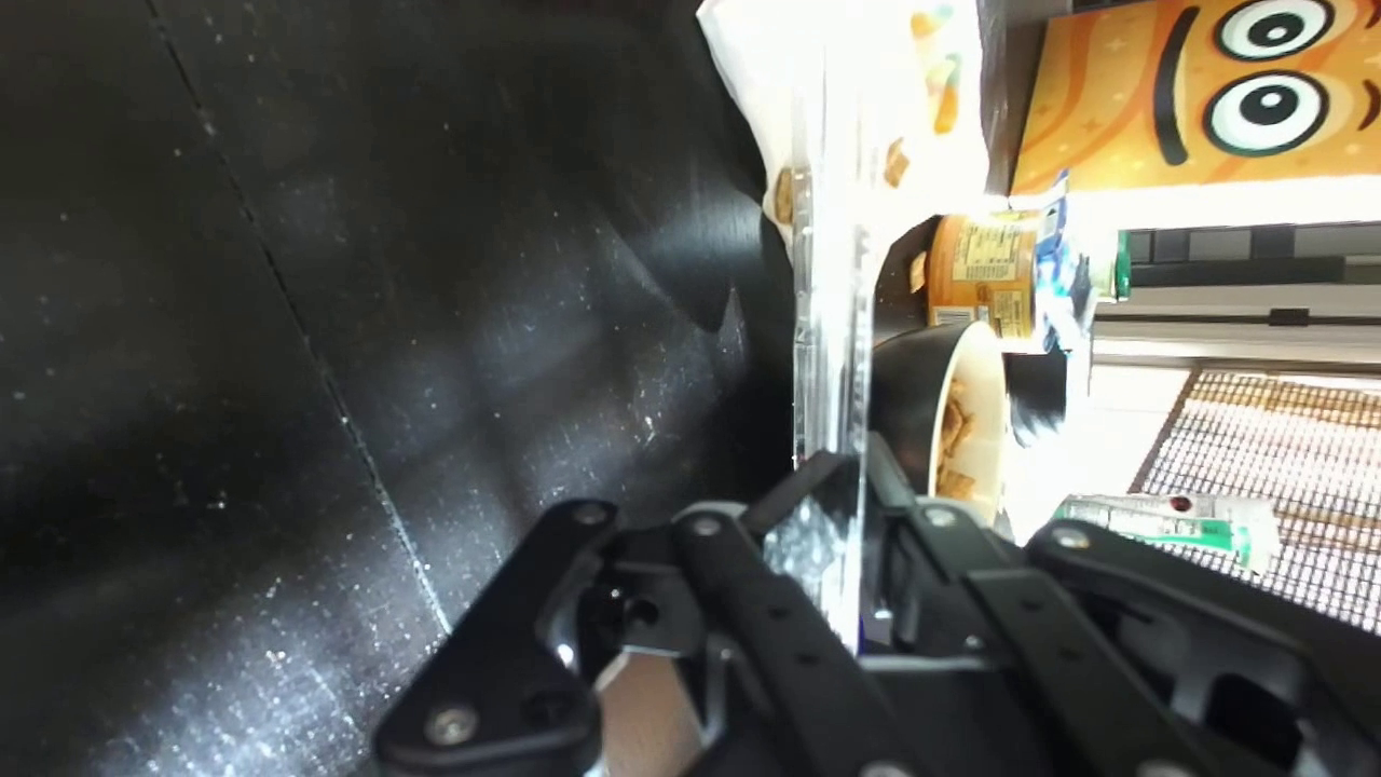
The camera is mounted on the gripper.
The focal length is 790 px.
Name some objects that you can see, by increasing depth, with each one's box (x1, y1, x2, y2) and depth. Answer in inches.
1. black bowl: [869, 323, 1009, 521], 11.2 in
2. white snack bag: [697, 0, 988, 244], 15.8 in
3. orange labeled jar: [926, 210, 1047, 350], 16.9 in
4. orange cereal box: [1013, 0, 1381, 227], 22.3 in

